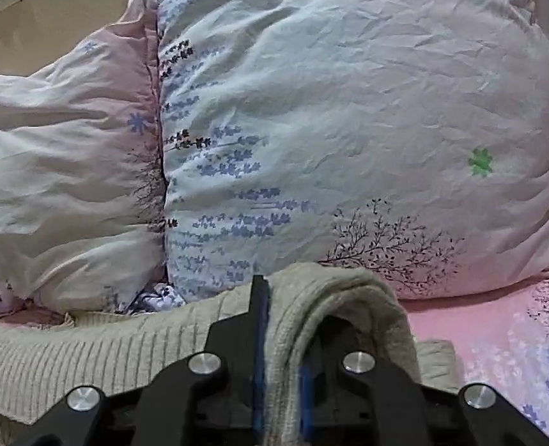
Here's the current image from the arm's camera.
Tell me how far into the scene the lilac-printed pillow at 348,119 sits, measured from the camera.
Around 29.8 centimeters.
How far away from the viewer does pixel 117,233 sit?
Around 39.2 centimeters.
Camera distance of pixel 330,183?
Around 30.8 centimeters.
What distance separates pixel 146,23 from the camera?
Around 38.1 centimeters.
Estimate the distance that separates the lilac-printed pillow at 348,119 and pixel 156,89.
Around 21.9 centimeters.
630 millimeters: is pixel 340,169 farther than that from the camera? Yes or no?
No.
